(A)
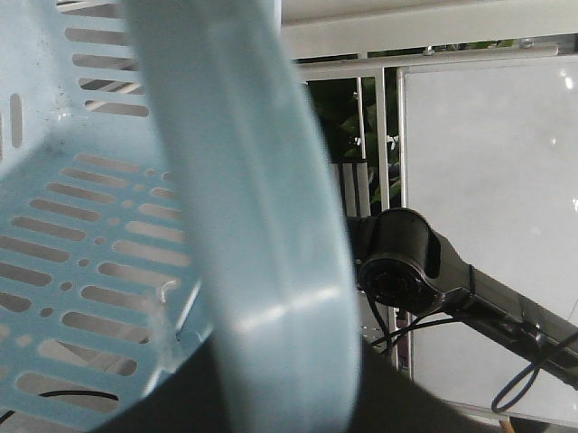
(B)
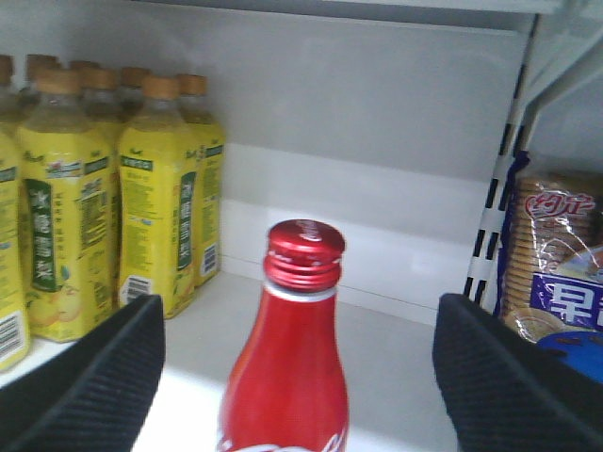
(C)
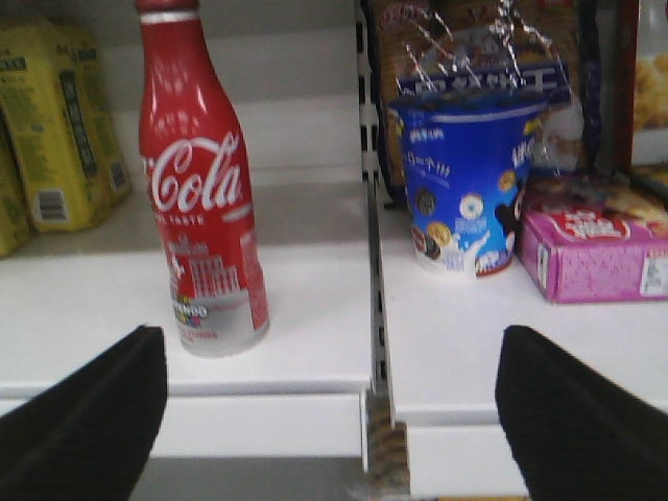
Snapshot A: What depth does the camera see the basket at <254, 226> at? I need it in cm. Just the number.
6.2

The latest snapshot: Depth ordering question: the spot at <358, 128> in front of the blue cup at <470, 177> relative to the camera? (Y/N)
N

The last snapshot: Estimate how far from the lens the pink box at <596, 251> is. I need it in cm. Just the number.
28.8

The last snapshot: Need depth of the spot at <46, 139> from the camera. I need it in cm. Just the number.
44.4

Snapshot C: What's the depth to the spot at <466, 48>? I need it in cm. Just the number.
43.7

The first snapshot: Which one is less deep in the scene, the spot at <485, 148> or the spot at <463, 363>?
spot at <485, 148>

